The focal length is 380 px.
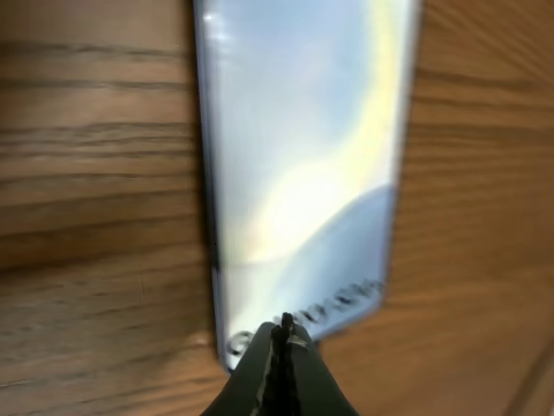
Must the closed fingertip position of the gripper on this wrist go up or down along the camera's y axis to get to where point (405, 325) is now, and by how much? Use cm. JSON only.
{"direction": "down", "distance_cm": 2.8}

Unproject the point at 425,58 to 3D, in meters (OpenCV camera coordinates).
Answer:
(0.057, -0.058, 0.143)

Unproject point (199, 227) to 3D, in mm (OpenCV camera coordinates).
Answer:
(-22, 6, 109)

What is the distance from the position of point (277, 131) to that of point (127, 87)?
39mm

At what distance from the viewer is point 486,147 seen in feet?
0.62

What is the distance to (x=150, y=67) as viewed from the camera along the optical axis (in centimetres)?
8.9

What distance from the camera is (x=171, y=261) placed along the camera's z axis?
108 mm

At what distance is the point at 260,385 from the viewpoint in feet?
0.21

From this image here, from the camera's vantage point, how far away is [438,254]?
0.20m

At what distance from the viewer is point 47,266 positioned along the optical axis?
0.09m

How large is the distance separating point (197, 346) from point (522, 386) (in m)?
0.41

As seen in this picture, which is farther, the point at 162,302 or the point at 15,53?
the point at 162,302

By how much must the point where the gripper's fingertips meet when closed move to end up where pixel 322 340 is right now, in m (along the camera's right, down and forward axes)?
(0.018, 0.022, 0.064)

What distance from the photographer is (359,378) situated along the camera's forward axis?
18.7 centimetres

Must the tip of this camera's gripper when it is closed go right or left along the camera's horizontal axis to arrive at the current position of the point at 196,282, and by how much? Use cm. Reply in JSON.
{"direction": "left", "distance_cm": 2.6}

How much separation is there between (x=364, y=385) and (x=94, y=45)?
0.19 m

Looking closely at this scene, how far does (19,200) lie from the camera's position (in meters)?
0.08

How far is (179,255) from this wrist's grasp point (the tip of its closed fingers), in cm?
3.8

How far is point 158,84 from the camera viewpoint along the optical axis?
91mm

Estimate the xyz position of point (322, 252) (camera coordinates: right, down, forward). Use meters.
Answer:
(0.016, 0.015, 0.129)

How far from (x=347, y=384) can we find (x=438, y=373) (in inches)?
3.77

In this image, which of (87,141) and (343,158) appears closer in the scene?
(87,141)

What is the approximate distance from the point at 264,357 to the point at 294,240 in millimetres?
51

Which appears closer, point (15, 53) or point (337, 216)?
point (15, 53)

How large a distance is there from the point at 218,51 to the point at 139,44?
0.059ft
